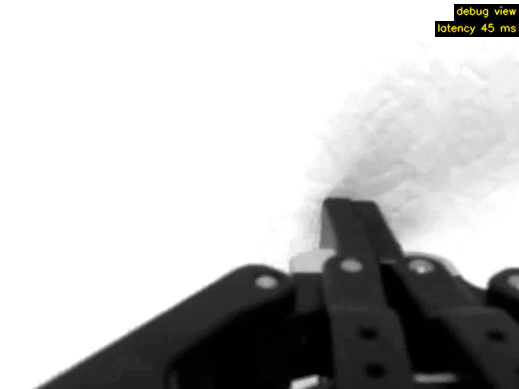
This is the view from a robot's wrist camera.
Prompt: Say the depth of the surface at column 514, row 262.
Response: ~17.9 cm

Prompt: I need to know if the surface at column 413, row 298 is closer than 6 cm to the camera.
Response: nope

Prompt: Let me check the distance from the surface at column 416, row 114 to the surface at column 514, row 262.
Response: ~5.4 cm

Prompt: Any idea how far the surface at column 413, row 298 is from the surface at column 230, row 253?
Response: ~6.1 cm

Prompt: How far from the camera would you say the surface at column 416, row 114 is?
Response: ~16.2 cm

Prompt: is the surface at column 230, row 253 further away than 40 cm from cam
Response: nope

